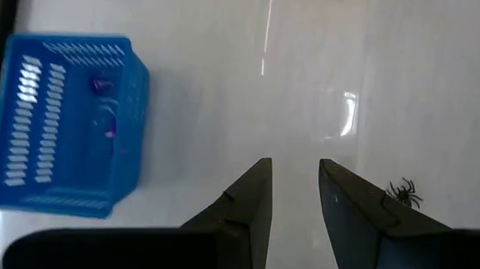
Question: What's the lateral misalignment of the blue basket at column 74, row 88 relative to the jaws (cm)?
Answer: My estimate is 21.8 centimetres to the left.

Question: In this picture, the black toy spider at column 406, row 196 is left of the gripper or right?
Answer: The black toy spider at column 406, row 196? right.

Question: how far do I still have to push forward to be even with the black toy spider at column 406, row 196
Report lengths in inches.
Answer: Estimated 4.7 inches.

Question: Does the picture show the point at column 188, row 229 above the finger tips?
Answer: No.

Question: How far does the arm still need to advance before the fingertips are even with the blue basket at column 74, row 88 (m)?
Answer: 0.185 metres or so.

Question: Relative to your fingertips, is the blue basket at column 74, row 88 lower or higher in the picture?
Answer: In the picture, the blue basket at column 74, row 88 appears higher than the fingertips.

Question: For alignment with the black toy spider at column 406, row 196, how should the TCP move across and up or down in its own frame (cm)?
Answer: You'd move 11.5 centimetres to the right and 9.6 centimetres down.

